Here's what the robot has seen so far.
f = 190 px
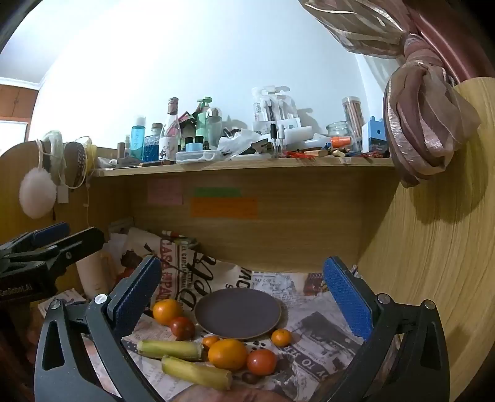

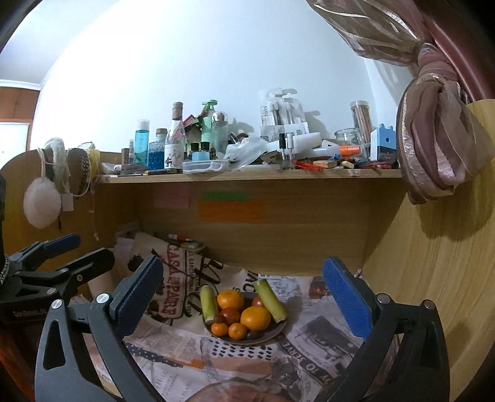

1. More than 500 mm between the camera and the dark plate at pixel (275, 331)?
no
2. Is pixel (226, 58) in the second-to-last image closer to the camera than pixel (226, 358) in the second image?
no
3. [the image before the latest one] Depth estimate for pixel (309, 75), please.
477 mm
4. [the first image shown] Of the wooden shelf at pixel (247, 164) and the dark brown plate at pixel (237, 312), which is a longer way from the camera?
the dark brown plate
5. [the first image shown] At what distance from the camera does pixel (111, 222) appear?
528 mm
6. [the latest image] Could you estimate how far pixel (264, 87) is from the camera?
503 mm
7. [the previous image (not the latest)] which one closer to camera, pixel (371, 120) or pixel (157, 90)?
pixel (371, 120)
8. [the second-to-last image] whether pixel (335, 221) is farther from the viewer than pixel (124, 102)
no
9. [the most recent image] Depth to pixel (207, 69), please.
529 mm
